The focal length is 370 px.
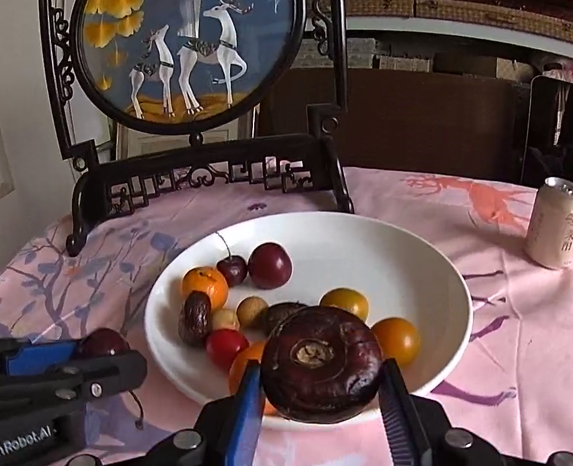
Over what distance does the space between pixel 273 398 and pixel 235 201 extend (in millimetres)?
435

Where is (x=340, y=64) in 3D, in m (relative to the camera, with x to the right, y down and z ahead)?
(0.063, -0.218, 0.437)

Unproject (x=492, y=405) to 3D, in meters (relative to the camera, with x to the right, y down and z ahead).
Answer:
(0.136, 0.113, 0.198)

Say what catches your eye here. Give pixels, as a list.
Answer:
- flattened dark-brown water chestnut (322, 362)

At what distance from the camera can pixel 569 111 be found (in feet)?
2.49

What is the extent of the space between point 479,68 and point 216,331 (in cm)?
112.8

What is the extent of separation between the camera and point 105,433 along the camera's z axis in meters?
0.20

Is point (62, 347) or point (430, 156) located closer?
point (62, 347)

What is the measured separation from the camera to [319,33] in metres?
0.42

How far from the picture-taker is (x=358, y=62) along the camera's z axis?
1.09m

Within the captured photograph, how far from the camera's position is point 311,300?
1.021 feet

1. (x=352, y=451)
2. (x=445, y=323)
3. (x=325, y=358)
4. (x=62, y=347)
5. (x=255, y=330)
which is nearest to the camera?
(x=325, y=358)

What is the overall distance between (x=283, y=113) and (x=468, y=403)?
1.14 meters

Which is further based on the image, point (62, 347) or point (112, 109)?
point (112, 109)

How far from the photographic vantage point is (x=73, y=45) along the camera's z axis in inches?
15.03

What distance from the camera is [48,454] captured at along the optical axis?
0.07 metres

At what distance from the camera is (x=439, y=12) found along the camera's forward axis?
888mm

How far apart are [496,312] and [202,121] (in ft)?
1.33
